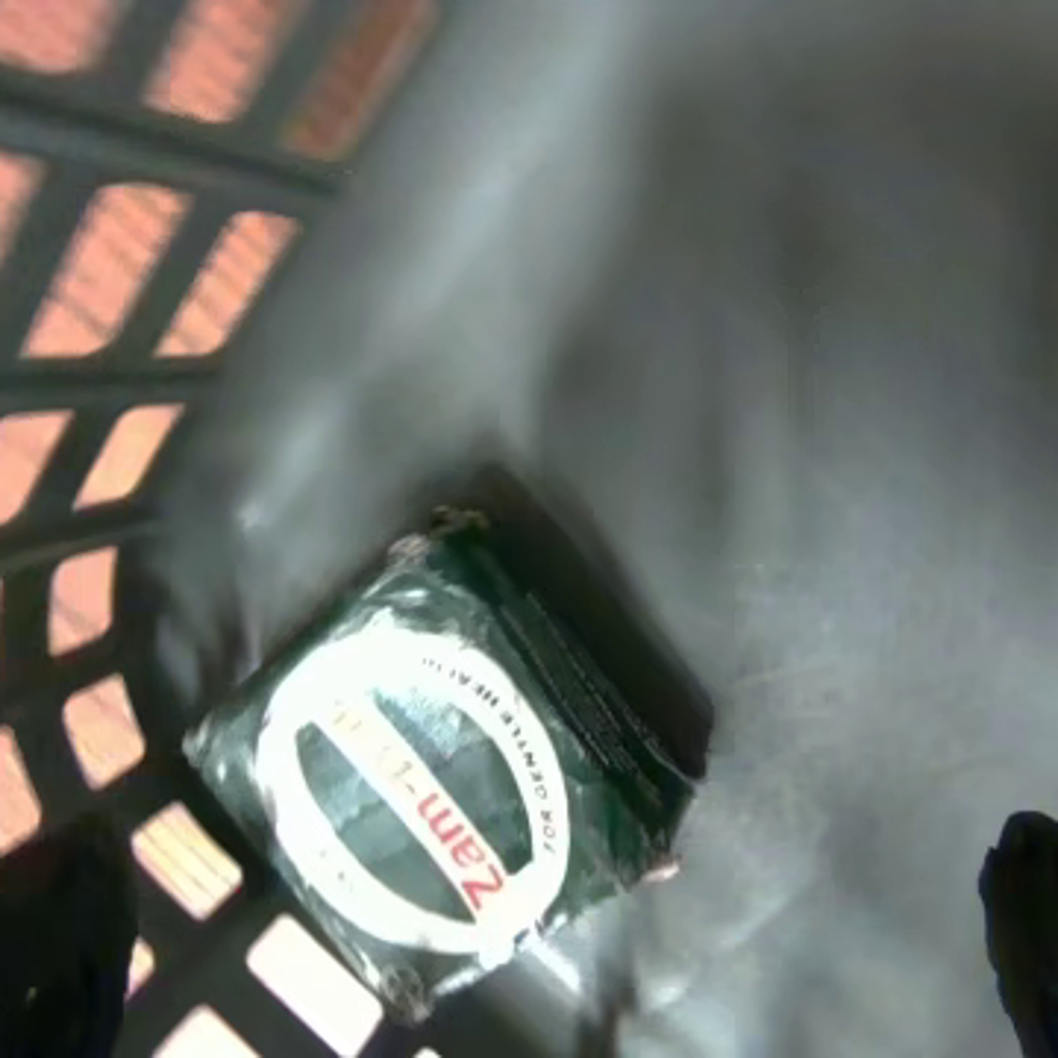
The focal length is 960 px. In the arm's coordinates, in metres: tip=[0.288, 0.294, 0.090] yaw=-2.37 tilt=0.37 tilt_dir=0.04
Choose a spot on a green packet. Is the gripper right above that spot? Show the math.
Green packet: pixel (433, 759)
Going straight down, the gripper lands at: (668, 634)
Gap right in the image ~ -0.034 m
Gap up in the image ~ -0.018 m
Image right, in the arm's axes = (cos(yaw), sin(yaw)) = (cos(-2.37), sin(-2.37)) = (-0.717, -0.697)
Image up, in the arm's axes = (-sin(yaw), cos(yaw)) = (0.697, -0.717)
Move = gap right * image right + gap up * image up = -0.034 * (-0.717, -0.697) + (-0.018) * (0.697, -0.717) = (0.012, 0.037) m
New position = tip + move = (0.288, 0.294) + (0.012, 0.037) = (0.300, 0.331) m
Length of the move = sqrt(0.012**2 + 0.037**2) = 0.039 m
Lined up (within 0.02 m)? 0.039 >= 0.02, so no
